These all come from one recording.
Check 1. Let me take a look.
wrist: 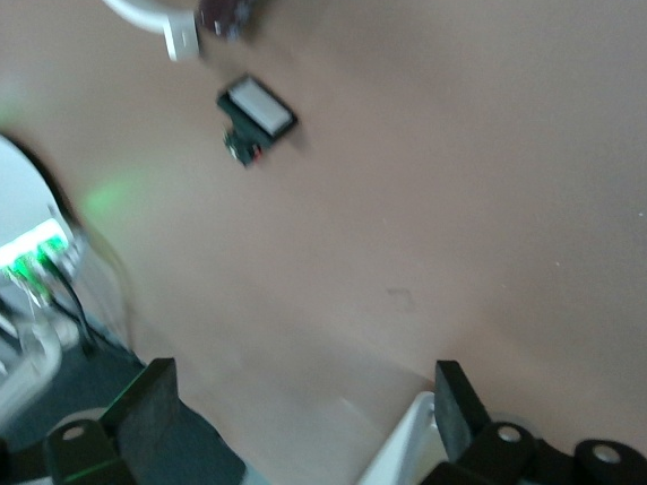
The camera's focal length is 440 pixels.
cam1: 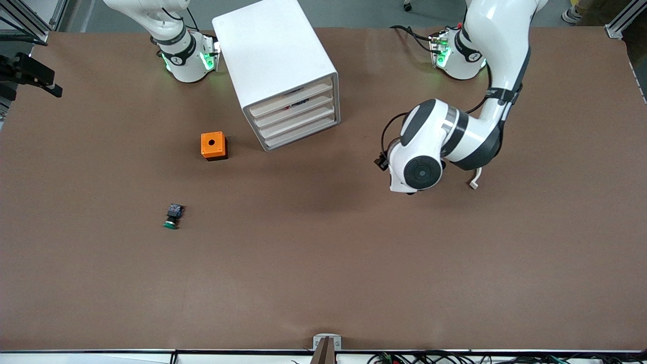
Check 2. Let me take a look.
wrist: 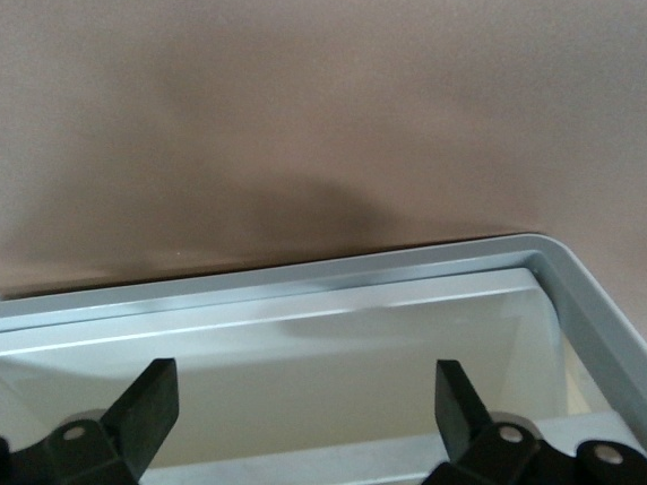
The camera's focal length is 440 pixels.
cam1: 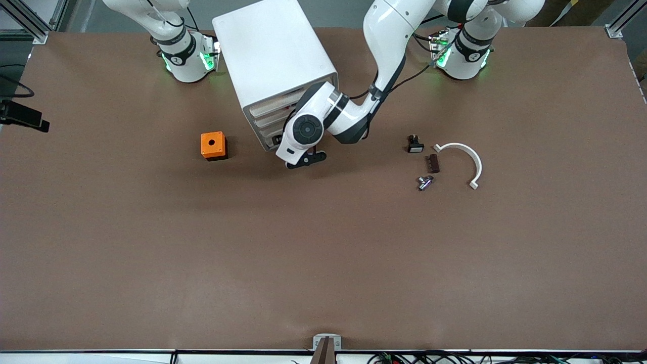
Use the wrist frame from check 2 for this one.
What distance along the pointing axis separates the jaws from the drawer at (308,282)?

Around 0.027m to go.

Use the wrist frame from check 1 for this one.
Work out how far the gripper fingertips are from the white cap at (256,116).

0.189m away.

